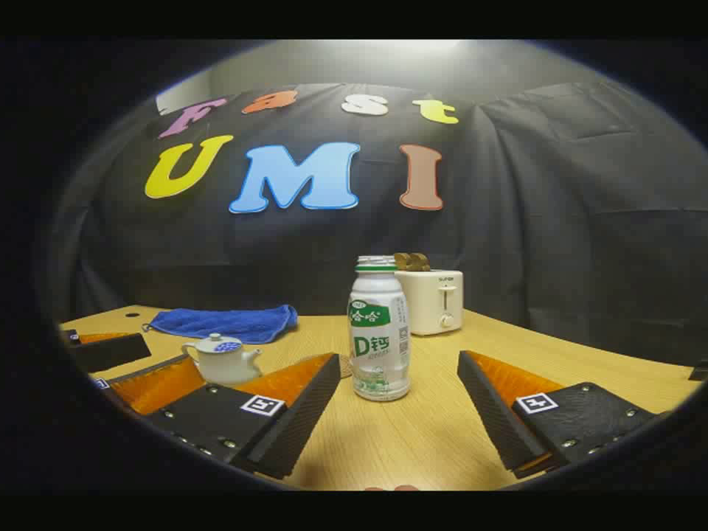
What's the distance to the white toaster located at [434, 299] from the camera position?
~16.5 inches
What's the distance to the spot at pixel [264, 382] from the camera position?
~3.8 inches
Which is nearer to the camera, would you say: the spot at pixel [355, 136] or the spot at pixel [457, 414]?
the spot at pixel [457, 414]
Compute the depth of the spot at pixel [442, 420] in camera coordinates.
~6.3 inches
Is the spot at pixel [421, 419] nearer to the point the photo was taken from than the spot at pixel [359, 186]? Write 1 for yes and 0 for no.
1
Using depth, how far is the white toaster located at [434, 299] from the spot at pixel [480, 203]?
~18.4 inches
